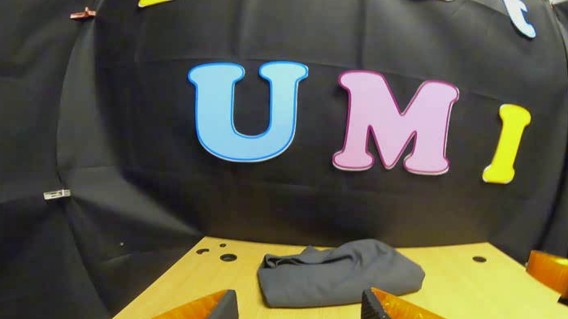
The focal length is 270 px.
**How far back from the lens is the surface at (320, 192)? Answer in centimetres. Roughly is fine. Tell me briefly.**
About 75 cm.

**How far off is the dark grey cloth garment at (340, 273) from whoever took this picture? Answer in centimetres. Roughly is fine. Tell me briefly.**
61 cm or so.

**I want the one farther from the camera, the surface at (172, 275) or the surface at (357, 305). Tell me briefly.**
The surface at (172, 275) is further.

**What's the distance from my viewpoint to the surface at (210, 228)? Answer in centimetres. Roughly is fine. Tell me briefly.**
84 cm from the camera.

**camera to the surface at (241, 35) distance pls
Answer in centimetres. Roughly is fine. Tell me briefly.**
The depth is 67 cm.

